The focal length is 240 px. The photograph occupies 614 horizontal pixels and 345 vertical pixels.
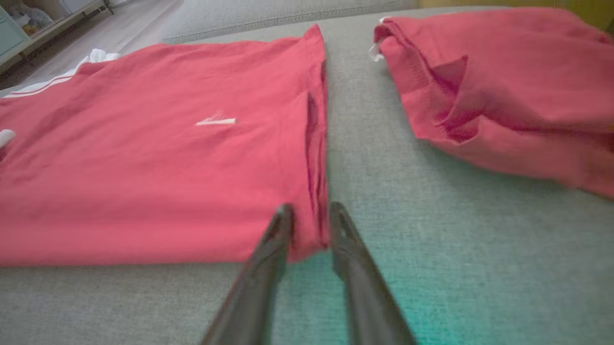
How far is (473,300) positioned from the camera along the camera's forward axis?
0.095 meters

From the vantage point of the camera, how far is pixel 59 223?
0.125 metres

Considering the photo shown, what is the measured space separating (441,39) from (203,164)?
0.472 ft

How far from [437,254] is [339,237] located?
5.5 centimetres

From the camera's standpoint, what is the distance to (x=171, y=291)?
0.368 ft

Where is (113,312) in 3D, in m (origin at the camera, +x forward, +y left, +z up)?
(0.111, 0.094, -0.059)

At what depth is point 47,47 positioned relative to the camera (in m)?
1.910

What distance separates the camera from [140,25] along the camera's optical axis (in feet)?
5.725

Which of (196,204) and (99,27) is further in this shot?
(99,27)

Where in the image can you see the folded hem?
(312, 172)

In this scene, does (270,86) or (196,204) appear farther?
(270,86)

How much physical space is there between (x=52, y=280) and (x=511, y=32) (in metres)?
0.286

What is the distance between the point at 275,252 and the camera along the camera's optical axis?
7.8 centimetres

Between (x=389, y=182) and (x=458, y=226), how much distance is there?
0.039 meters

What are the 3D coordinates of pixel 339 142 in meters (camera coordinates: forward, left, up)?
(0.147, -0.020, 0.031)

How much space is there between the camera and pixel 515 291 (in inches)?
3.71

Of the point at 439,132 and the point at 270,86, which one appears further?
the point at 270,86

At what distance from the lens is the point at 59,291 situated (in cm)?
12.0
